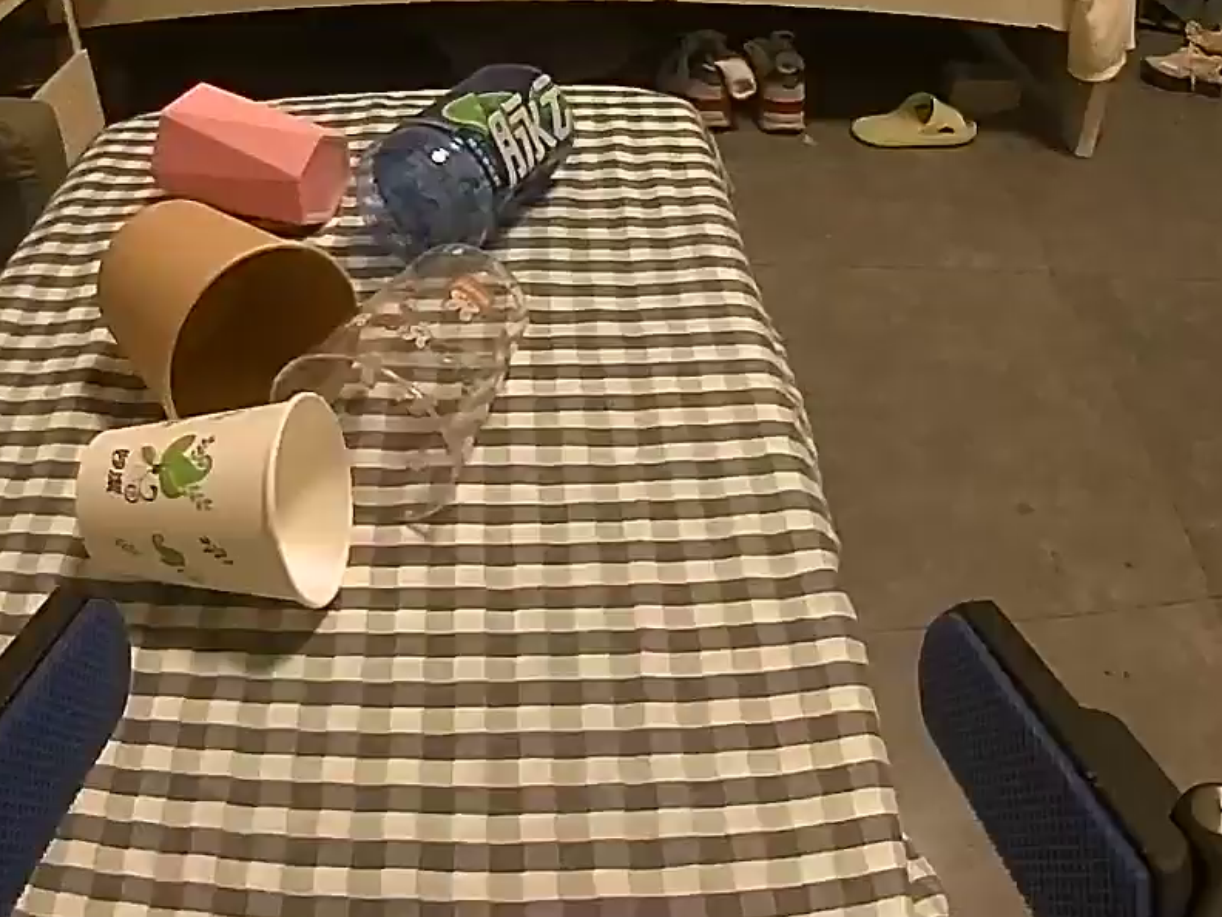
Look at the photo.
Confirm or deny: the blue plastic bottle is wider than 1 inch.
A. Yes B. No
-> A. Yes
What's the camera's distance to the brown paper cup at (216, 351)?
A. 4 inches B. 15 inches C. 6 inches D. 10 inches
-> B. 15 inches
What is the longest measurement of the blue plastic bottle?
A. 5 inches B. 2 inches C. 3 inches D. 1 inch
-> A. 5 inches
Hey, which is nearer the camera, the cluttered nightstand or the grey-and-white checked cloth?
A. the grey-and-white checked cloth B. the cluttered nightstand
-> A. the grey-and-white checked cloth
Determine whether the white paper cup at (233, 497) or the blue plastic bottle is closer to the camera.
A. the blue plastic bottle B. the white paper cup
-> B. the white paper cup
